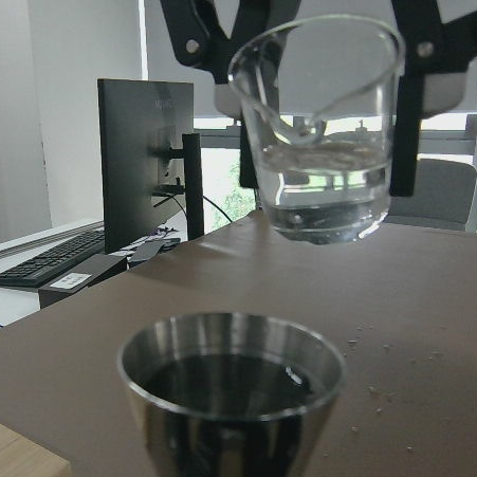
The span of the cup @ (312,80) from edge to edge is 1.9 inches.
The length of the cup @ (312,80) is about 3.0 inches.
